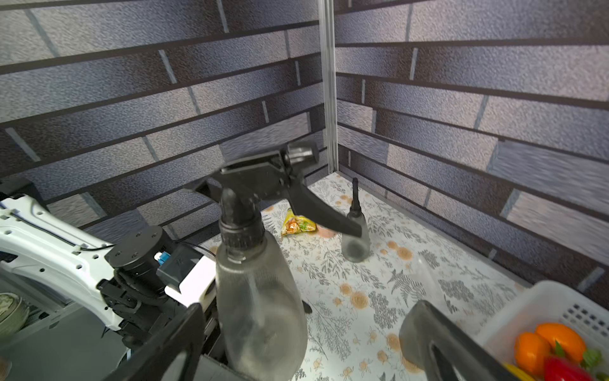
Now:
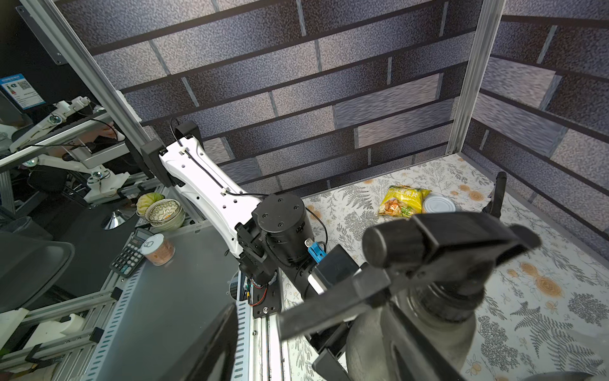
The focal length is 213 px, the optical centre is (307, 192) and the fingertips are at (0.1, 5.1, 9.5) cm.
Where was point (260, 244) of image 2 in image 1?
[131, 294]
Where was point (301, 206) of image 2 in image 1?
[161, 233]
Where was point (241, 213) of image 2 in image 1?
[105, 268]
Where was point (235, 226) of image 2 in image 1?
[97, 284]
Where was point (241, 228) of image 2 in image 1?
[107, 284]
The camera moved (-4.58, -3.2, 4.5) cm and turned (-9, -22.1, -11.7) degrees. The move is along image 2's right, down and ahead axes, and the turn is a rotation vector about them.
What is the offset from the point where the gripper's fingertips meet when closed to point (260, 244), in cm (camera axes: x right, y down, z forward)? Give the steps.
Match in image 1: (131, 294)
Lens distortion: small, but non-square pixels can throw off triangulation
Depth: about 31.0 cm
Right of the camera: about -6.9 cm
Down from the camera: about 7.1 cm
Offset = (right, down, depth) - fingertips = (-6.9, 7.1, 31.0) - (0.1, 5.1, 9.5) = (-7.0, 2.0, 21.5) cm
Between the fingers? no
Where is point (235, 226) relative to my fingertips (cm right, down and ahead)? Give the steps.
Match in image 1: (97, 284)
Lens distortion: small, but non-square pixels can throw off triangulation
Depth: about 32.1 cm
Right of the camera: about -10.8 cm
Down from the camera: about 4.8 cm
Offset = (right, down, depth) - fingertips = (-10.8, 4.8, 32.1) - (0.1, 5.1, 9.5) = (-10.9, -0.3, 22.6) cm
Between the fingers? no
